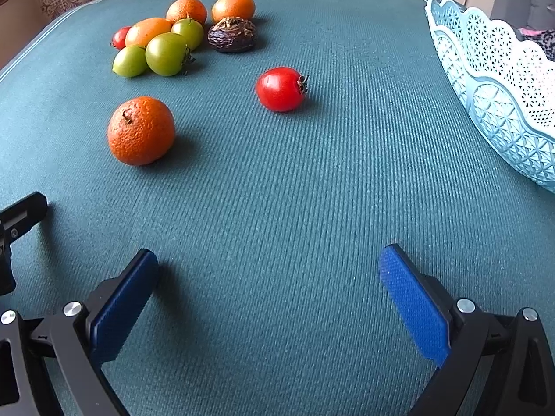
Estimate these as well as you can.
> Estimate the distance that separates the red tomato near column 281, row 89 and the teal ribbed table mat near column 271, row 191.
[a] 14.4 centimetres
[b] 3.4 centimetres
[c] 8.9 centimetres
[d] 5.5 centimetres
d
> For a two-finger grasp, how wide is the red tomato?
2.8 centimetres
